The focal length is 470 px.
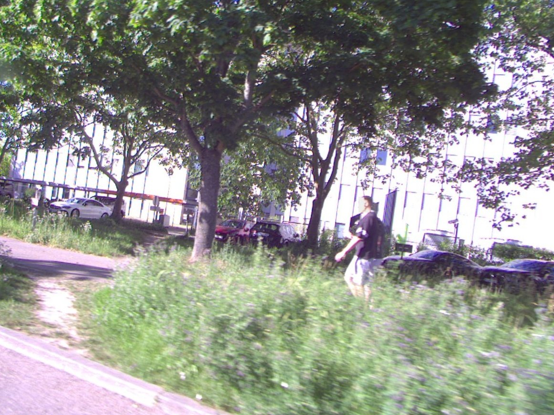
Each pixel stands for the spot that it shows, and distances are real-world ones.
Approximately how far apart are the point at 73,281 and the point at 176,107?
219 inches

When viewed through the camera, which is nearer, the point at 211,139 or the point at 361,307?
the point at 361,307

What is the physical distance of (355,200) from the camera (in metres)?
56.9

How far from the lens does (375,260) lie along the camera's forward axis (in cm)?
750

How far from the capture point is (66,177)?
209 feet

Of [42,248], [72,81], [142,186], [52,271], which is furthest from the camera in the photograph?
[142,186]

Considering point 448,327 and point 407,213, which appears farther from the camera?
point 407,213

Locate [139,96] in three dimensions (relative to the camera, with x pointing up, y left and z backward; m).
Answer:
(2.63, 3.39, -11.30)

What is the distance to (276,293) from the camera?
4.61 m

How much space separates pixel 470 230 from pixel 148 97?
162 feet

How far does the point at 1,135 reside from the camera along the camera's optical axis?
3080 cm

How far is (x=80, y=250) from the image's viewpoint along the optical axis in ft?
36.5

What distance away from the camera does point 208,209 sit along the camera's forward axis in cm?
1166

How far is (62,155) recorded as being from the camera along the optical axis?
210ft

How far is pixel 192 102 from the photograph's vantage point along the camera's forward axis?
368 inches

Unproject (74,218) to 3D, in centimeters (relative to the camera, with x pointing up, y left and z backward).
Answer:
(-65, 1176, -2610)

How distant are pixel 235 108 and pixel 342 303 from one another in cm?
633

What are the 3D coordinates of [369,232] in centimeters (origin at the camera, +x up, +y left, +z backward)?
(-37, -136, -738)

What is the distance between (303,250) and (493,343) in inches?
630

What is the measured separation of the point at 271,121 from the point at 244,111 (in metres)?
1.79

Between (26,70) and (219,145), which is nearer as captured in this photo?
(26,70)

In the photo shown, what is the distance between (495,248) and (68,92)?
25.6m

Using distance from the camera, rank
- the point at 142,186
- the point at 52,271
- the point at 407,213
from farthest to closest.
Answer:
the point at 142,186 → the point at 407,213 → the point at 52,271
